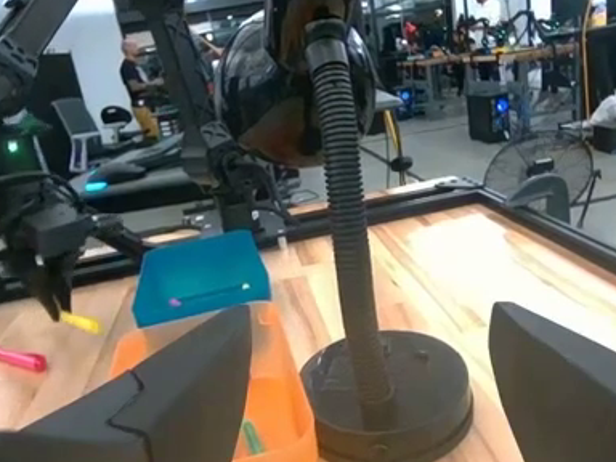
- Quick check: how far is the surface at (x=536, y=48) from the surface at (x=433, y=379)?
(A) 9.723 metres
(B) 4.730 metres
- B
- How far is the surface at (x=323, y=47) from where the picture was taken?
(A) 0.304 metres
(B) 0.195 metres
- A
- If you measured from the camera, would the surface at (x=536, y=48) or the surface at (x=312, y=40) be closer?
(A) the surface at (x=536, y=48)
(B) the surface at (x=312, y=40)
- B
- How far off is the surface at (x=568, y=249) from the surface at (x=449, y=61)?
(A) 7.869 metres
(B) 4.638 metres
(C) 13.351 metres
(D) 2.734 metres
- B
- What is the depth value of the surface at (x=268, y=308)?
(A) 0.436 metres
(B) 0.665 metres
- A
